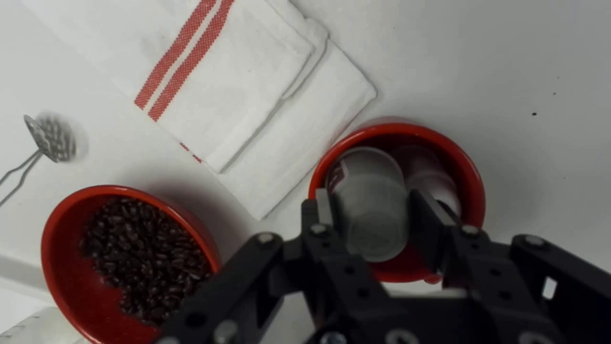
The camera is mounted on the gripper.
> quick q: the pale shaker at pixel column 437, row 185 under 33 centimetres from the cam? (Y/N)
Y
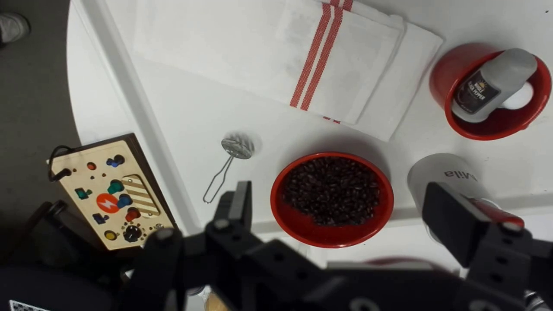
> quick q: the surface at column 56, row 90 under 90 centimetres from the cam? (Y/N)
N
